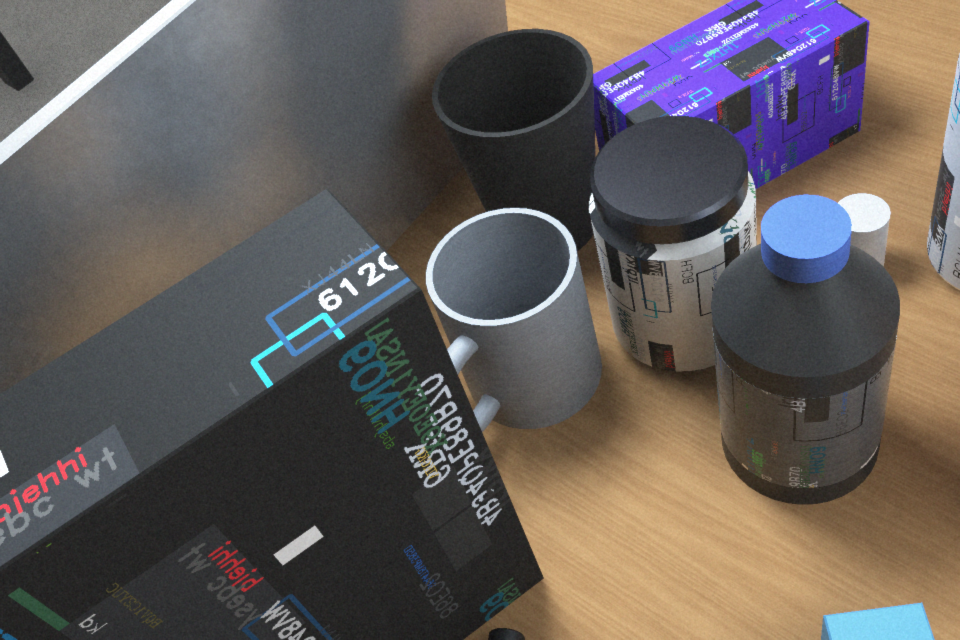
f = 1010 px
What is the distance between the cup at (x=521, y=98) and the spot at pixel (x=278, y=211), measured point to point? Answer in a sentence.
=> I'd say 148 mm.
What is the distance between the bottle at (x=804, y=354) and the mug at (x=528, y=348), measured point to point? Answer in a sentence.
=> I'd say 125 mm.
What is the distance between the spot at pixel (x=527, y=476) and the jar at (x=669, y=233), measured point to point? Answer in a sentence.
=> I'd say 137 mm.
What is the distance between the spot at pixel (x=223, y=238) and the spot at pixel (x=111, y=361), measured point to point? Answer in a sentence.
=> I'd say 169 mm.
